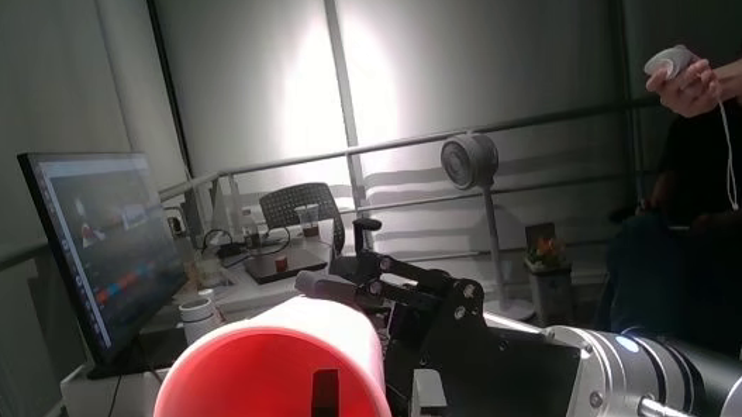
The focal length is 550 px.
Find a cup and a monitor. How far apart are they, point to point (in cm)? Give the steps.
Cup: at (255, 407), depth ≈ 20.0 cm
Monitor: at (99, 240), depth ≈ 102.2 cm
Difference across the image ≈ 43.2 cm
Depth difference = 102.2 - 20.0 = 82.2 cm
Distance = √(difference across the image² + depth difference²) = √(43.2² + 82.2²) = 92.9 cm
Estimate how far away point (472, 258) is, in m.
3.273
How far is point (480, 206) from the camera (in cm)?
319.7
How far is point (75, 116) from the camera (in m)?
1.935
